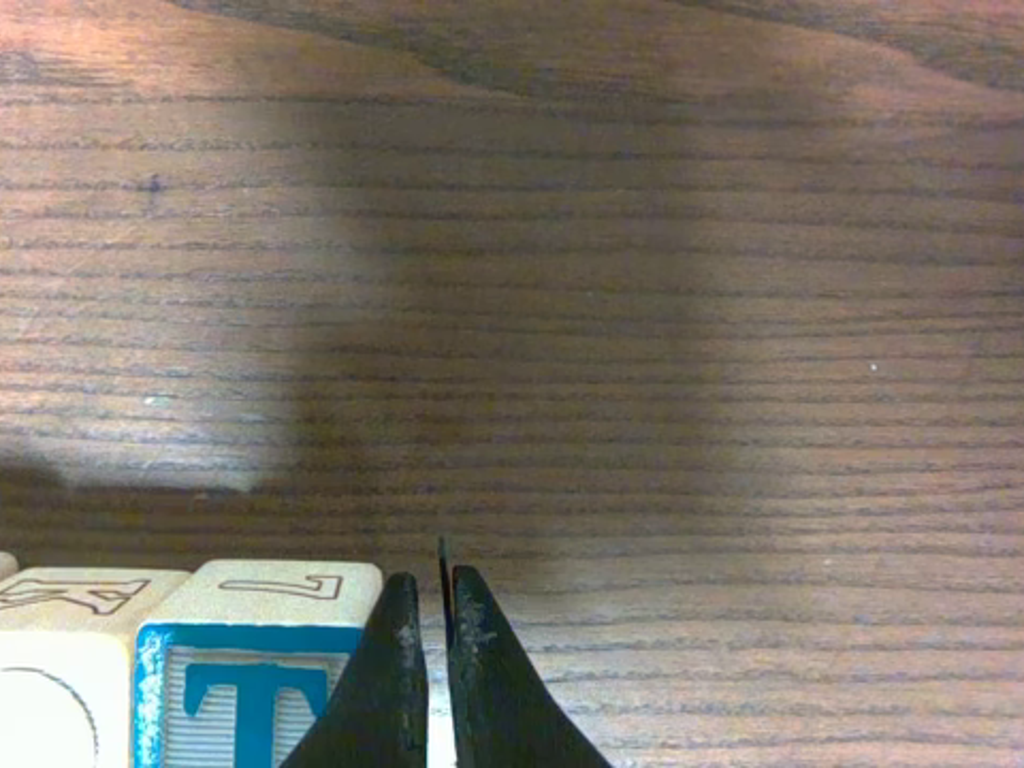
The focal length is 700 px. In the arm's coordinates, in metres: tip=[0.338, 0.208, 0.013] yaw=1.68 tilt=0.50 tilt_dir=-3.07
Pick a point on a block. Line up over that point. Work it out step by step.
Block: at (246, 641)
Spot straight below the gripper: (414, 596)
Error right in the image ≈ -0.021 m
Error up in the image ≈ 0.002 m
Image right, in the arm's axes = (cos(yaw), sin(yaw)) = (cos(1.68), sin(1.68)) = (-0.109, 0.994)
Image up, in the arm's axes = (-sin(yaw), cos(yaw)) = (-0.994, -0.109)
Move = error right × image right + error up × image up = -0.021 × (-0.109, 0.994) + 0.002 × (-0.994, -0.109) = (0.000, -0.021) m
Goal = tip + move = (0.338, 0.208) + (0.000, -0.021) = (0.338, 0.187) m
Distance to move = √(0.000² + (-0.021)²) = 0.021 m
Lined up before the move (within 0.02 m)? 0.021 ≥ 0.02, so no
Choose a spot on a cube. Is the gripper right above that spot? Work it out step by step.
Cube: at (9, 673)
Spot straight below the gripper: (414, 596)
Error right in the image ≈ -0.051 m
Error up in the image ≈ -0.003 m
Image right, in the arm's axes = (cos(yaw), sin(yaw)) = (cos(1.68), sin(1.68)) = (-0.109, 0.994)
Image up, in the arm's axes = (-sin(yaw), cos(yaw)) = (-0.994, -0.109)
Move = error right × image right + error up × image up = -0.051 × (-0.109, 0.994) + (-0.003) × (-0.994, -0.109) = (0.009, -0.050) m
Goal = tip + move = (0.338, 0.208) + (0.009, -0.050) = (0.347, 0.158) m
Distance to move = √(0.009² + (-0.050)²) = 0.051 m
Lined up (within 0.02 m)? 0.051 ≥ 0.02, so no
